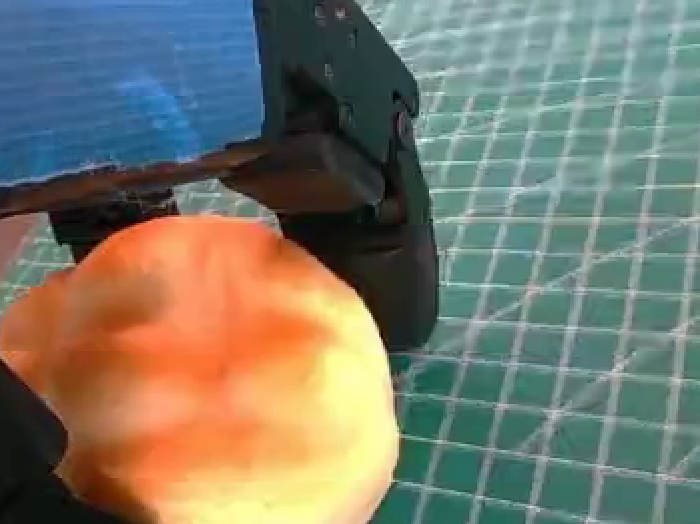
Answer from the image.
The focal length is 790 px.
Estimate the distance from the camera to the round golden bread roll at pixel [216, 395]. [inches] About 4.6 inches.
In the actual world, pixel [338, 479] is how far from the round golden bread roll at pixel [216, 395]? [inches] It's about 0.9 inches.
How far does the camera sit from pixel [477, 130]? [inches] I'd say 8.3 inches.
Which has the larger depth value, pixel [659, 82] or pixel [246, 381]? I'd go with pixel [659, 82].
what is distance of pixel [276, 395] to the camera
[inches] Approximately 4.6 inches.
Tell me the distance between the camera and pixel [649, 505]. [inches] It's 5.2 inches away.
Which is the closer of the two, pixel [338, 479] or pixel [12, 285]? Pixel [338, 479], it seems.
